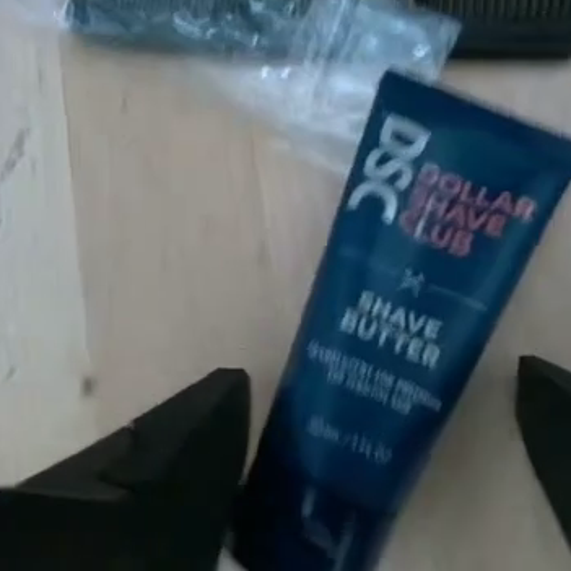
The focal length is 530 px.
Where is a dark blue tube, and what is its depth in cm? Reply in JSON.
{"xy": [409, 329], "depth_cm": 8.9}
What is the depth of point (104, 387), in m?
0.125
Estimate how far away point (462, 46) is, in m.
0.120
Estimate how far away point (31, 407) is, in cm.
12.8
